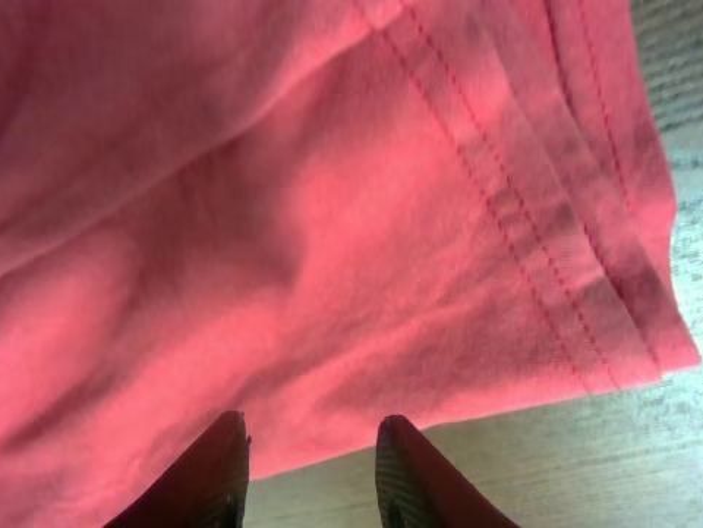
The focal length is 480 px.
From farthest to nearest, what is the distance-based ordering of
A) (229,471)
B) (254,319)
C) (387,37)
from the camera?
(254,319)
(387,37)
(229,471)

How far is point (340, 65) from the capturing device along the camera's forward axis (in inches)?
4.02

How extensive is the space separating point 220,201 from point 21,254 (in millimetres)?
58

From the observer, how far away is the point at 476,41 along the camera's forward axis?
0.100 m

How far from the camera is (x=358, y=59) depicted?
0.334 ft

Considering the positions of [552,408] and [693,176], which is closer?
[693,176]

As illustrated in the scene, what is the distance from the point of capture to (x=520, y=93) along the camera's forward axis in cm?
10.4

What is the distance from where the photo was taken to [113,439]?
0.515 feet

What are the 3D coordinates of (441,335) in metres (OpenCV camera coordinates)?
(0.024, 0.019, 0.131)

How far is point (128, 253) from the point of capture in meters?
0.126

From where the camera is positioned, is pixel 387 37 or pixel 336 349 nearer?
pixel 387 37

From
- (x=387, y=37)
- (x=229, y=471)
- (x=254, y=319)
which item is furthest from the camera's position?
(x=254, y=319)

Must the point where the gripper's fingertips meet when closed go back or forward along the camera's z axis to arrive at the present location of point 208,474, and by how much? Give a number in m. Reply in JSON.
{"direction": "back", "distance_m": 0.028}

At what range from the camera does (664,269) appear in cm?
12.2

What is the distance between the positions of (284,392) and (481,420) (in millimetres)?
61

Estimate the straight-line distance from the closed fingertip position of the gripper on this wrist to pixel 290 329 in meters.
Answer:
0.044

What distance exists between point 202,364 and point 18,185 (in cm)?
7.0

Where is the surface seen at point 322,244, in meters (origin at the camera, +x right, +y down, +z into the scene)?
(-0.008, -0.005, 0.122)

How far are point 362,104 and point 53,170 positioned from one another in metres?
0.077

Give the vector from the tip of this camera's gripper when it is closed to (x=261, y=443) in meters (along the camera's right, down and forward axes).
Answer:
(-0.021, 0.025, 0.060)

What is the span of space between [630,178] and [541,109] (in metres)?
0.026

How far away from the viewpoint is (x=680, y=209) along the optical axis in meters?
0.116

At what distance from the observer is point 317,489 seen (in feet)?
0.554

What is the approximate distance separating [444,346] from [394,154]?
0.055 metres

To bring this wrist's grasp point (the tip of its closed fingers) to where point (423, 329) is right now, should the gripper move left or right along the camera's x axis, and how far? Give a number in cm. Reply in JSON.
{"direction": "right", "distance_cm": 2.8}

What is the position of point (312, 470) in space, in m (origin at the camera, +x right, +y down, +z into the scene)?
(-0.014, 0.071, 0.164)
